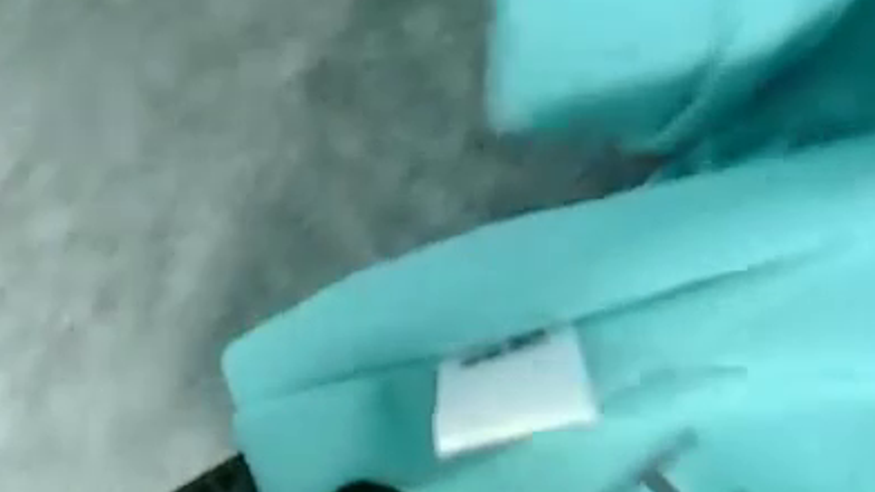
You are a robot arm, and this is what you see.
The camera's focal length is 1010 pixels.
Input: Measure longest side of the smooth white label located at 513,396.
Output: Around 0.8 inches long.
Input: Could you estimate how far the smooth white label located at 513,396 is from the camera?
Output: Its depth is about 5.0 inches.
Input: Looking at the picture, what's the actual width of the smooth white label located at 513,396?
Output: That'd be about 0.4 inches.
